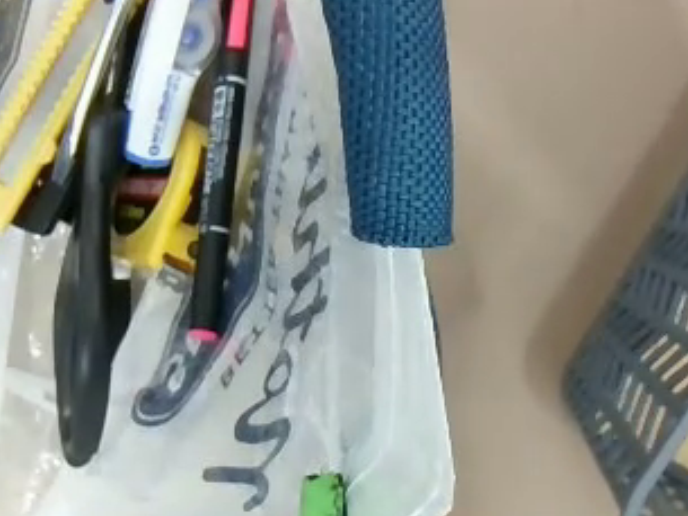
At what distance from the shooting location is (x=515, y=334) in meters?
0.344

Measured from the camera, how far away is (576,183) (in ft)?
1.095

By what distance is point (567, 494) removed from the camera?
35.5 cm

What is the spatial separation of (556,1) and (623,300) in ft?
0.417

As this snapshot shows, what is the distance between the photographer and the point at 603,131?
33.0 centimetres

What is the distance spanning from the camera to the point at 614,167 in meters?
0.333

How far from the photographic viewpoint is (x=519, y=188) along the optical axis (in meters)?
0.334

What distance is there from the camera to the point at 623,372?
0.267m

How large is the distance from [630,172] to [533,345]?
8.6 centimetres

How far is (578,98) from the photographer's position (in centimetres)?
32.8

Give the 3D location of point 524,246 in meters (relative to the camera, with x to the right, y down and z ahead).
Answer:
(0.076, -0.005, 0.338)

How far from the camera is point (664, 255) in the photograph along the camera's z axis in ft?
0.981

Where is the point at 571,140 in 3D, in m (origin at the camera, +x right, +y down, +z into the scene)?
(0.095, -0.050, 0.331)

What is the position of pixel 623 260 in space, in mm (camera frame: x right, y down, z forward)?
(121, 0, 338)
